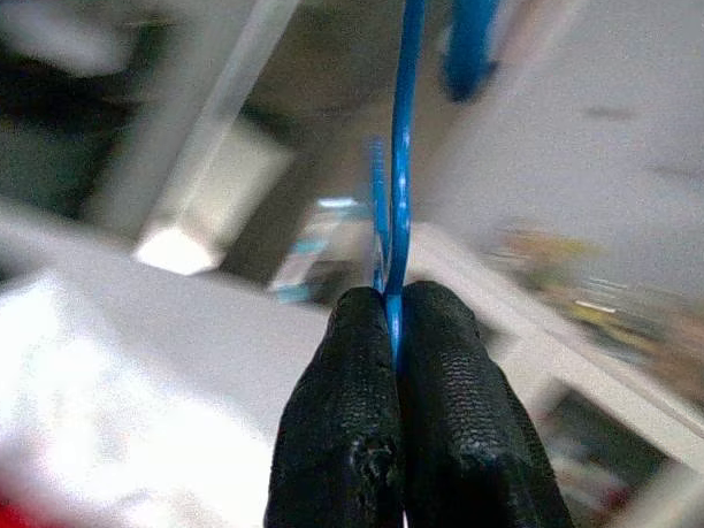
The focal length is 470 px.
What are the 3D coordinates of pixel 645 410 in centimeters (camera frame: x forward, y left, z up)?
(88.1, -55.6, -27.6)

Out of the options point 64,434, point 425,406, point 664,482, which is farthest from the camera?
point 664,482

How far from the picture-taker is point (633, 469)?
0.933 metres

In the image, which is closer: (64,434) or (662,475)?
(64,434)

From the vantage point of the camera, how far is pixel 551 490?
0.187 feet

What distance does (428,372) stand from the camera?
0.068m

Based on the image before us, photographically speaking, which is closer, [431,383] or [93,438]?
[431,383]

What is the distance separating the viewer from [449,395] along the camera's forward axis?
63mm

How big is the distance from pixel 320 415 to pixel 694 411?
1.089 metres

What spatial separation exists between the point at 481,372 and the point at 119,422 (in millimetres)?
361

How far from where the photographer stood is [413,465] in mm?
62

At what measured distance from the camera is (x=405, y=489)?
0.203ft

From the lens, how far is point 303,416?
6.2 centimetres

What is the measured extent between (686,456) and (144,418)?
95.2 cm

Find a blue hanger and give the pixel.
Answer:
[399, 158]

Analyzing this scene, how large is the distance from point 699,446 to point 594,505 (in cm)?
24.5

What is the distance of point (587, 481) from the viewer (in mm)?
991

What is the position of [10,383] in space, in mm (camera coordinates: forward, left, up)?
(329, 242, -85)
